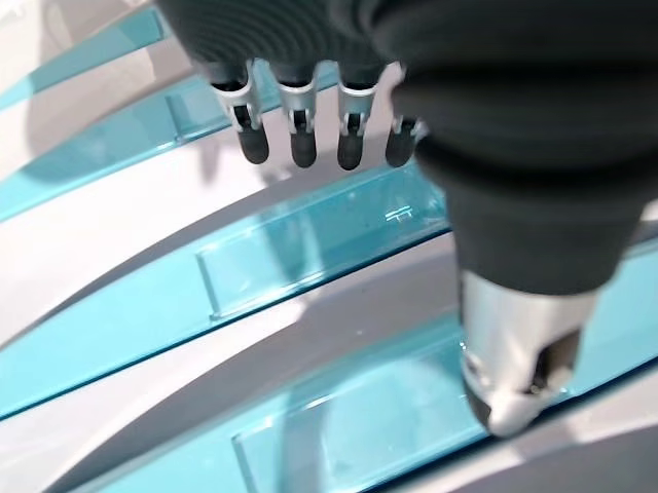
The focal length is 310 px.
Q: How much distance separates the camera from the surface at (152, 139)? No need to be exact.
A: Around 20 centimeters
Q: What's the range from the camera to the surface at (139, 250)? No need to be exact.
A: Around 18 centimeters
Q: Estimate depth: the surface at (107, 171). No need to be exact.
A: Around 20 centimeters
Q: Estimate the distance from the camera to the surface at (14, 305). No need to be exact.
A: Around 18 centimeters
